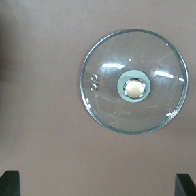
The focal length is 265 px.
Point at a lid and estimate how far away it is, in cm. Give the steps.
Position in the image: (160, 102)
Edges: (80, 81), (188, 81)
Apparent span = 188 − 80 = 108 px
Actual span ≈ 24.4 cm
Depth = focal length × actual span / apparent span = 265 × 24.4 / 108 = 59.9 cm
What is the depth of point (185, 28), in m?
0.574
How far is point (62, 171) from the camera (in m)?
0.641
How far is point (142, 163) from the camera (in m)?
0.636
